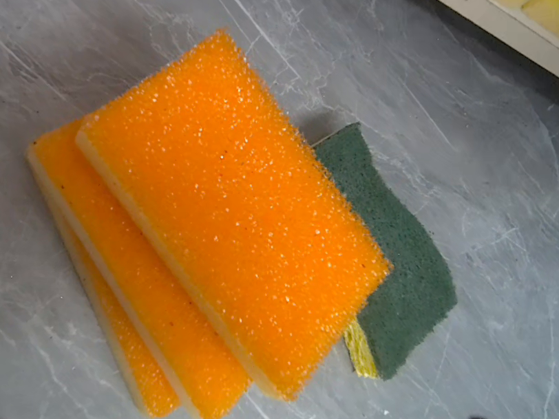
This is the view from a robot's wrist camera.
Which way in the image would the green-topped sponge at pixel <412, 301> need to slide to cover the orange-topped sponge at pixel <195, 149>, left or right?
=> left
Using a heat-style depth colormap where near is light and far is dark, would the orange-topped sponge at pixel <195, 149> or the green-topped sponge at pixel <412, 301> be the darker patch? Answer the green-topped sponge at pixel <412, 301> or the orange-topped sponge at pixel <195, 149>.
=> the green-topped sponge
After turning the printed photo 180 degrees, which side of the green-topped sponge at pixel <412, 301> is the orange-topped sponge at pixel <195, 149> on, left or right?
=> right
